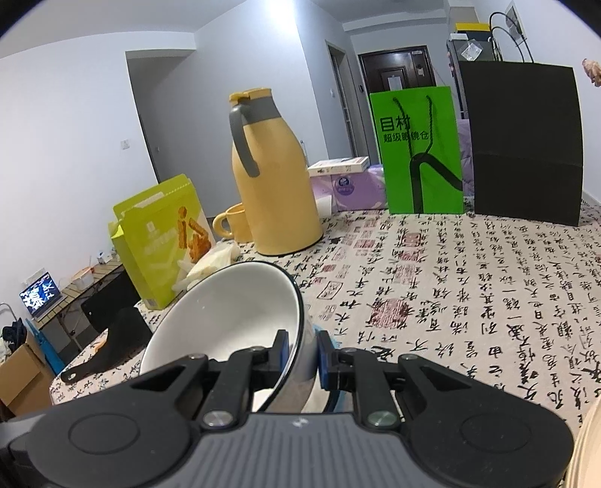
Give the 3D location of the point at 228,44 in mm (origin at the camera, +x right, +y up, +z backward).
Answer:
(-867, 2698, -2422)

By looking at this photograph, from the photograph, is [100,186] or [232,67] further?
[232,67]

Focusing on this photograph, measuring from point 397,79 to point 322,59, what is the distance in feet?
6.42

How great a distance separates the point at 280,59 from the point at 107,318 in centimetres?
287.3

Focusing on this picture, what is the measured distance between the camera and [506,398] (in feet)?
0.18

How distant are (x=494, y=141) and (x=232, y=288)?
56.3 centimetres

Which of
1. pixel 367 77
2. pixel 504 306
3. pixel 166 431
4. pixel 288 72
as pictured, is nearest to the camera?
pixel 166 431

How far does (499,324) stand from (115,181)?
112.92 inches

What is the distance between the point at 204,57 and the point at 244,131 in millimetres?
3514

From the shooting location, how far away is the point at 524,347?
0.708ft

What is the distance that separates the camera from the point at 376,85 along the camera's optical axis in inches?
156.89

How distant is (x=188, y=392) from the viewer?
7.2 cm

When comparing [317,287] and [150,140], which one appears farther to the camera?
[150,140]

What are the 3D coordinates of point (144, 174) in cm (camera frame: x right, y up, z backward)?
(-159.7, 98.4, -239.7)

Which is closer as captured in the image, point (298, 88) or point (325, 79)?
point (298, 88)

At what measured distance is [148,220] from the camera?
44.1cm

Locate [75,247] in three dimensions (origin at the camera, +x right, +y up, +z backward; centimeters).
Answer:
(-195.1, 20.3, -181.9)

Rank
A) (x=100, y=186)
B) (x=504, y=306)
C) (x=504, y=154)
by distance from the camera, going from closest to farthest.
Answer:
1. (x=504, y=306)
2. (x=504, y=154)
3. (x=100, y=186)

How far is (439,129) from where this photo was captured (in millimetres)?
468

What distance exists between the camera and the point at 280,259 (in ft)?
1.76

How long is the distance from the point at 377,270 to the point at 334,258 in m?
0.09

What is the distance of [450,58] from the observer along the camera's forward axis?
2.09 meters

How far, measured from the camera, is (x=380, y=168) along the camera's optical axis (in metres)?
0.60
